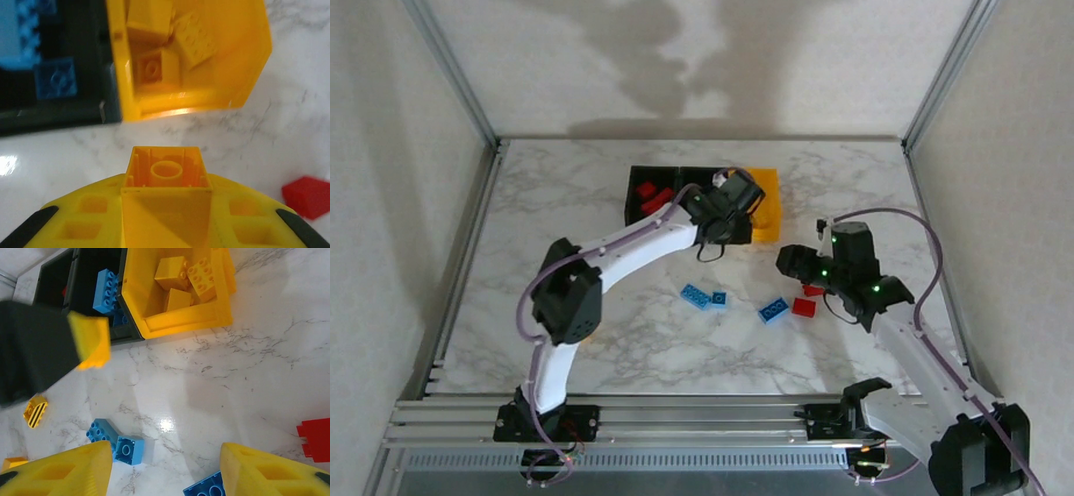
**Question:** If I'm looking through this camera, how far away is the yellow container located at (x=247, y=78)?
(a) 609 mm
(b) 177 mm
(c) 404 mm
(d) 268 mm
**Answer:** (b)

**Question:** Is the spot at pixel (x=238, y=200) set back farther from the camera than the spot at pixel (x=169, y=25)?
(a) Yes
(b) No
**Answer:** (b)

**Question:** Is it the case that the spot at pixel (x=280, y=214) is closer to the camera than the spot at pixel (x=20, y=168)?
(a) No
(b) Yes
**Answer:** (b)

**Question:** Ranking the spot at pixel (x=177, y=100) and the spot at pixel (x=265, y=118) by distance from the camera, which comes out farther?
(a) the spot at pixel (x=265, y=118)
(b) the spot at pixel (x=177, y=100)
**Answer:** (a)

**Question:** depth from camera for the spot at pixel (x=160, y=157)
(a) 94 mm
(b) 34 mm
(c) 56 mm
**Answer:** (a)

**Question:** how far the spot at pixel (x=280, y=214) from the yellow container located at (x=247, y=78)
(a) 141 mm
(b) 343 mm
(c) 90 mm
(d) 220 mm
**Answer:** (a)

